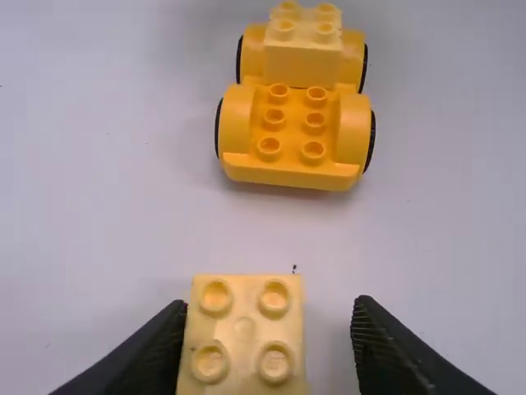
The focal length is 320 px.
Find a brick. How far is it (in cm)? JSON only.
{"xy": [243, 337], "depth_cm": 8.4}
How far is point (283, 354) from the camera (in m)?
0.082
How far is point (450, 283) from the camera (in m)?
0.114
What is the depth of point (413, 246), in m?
0.122
